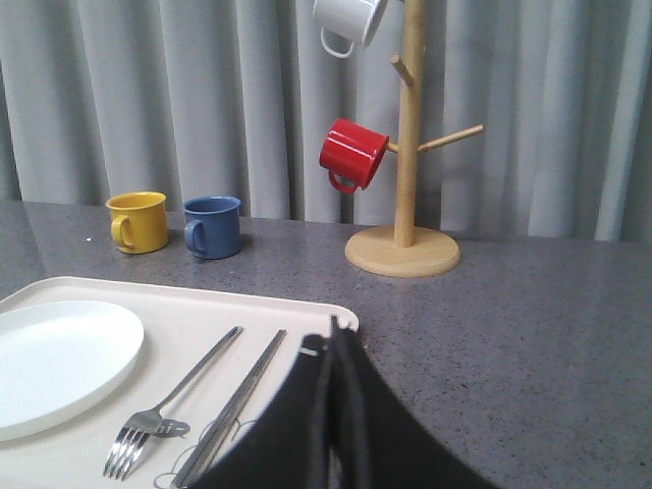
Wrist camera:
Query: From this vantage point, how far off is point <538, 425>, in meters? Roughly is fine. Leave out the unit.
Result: 0.37
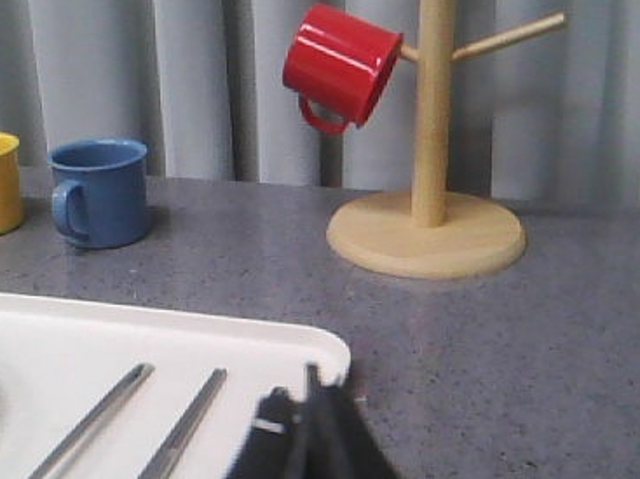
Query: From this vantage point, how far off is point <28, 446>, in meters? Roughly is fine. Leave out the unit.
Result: 0.43
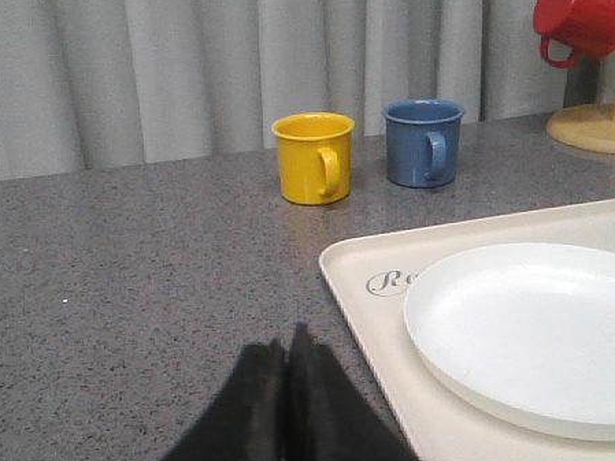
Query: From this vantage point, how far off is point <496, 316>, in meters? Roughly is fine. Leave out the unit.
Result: 0.45
